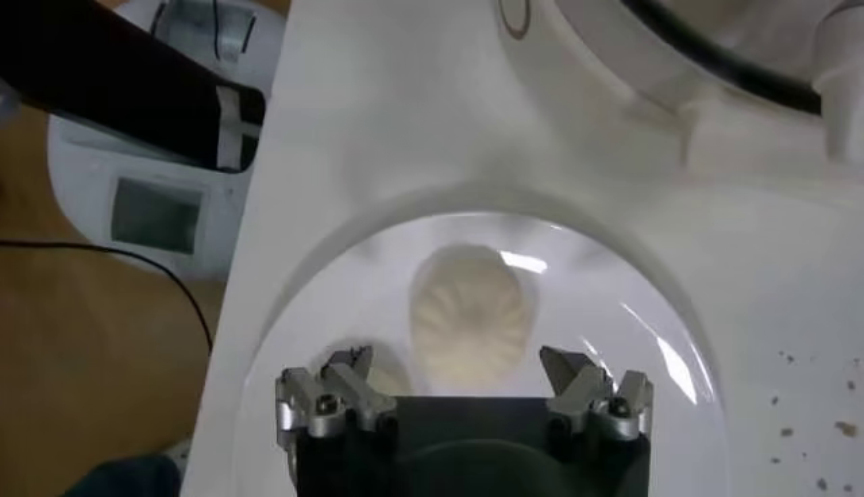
Would the bun go between two walls 20 centimetres apart?
Answer:
yes
